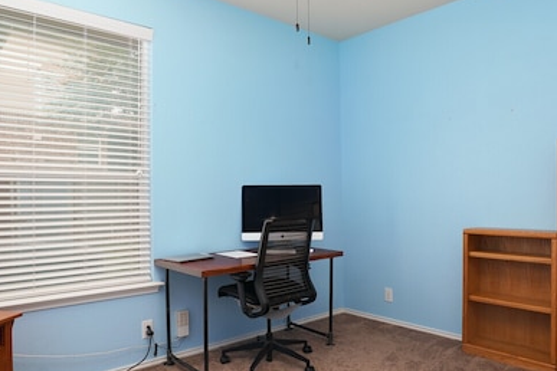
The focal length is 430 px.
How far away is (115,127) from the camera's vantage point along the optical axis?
9.74 ft

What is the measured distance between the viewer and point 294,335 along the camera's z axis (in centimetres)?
363

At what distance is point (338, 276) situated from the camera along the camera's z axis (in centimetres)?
438

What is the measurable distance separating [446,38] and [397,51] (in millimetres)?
474

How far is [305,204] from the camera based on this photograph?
3.63m

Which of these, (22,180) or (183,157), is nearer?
(22,180)

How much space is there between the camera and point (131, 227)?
302 cm

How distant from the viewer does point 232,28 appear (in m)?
3.57

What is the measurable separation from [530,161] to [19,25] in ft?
11.5

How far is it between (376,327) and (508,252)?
1322 mm

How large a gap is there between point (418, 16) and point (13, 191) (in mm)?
3432

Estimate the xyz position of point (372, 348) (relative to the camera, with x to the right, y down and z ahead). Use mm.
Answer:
(730, 1278, 3322)

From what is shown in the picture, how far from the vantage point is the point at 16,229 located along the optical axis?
2544 millimetres

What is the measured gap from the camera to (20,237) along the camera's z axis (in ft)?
8.39

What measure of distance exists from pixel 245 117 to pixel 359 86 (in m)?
1.34

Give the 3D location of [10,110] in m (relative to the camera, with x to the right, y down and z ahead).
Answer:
(-1.57, -0.44, 2.55)

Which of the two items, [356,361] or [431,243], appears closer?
[356,361]

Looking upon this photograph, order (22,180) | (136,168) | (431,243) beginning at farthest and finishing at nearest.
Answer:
(431,243) → (136,168) → (22,180)

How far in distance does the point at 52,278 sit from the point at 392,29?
3464mm

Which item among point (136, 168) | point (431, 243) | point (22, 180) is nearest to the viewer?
point (22, 180)

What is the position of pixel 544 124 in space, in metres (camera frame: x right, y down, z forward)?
(1.89, -0.43, 3.06)

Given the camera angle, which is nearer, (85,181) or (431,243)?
(85,181)

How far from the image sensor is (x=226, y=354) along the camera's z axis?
317 cm
